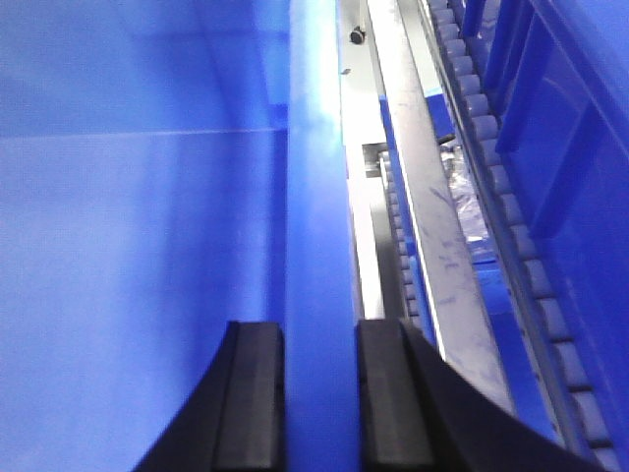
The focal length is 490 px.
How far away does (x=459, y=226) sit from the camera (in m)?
0.386

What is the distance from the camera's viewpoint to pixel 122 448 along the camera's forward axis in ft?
0.819

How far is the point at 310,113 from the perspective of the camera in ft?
0.485

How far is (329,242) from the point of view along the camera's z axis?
0.122 m

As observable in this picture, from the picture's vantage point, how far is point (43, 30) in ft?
0.839

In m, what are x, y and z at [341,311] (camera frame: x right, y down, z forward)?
(0.006, 0.020, 0.109)

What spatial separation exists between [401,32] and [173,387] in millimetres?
437

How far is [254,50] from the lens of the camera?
26.0cm

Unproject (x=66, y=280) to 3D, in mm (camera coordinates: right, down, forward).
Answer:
(-146, 35, 289)

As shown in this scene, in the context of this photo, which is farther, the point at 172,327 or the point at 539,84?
the point at 539,84

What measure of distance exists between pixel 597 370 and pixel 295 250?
298 mm

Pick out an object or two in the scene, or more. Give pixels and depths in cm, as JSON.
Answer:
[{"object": "roller track", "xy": [482, 129], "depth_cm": 49.0}]

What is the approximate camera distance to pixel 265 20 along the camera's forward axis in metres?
0.259

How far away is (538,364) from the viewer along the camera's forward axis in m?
0.337

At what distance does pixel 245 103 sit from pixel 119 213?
0.355 ft

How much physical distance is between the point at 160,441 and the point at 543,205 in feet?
1.125

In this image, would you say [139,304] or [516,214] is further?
[516,214]
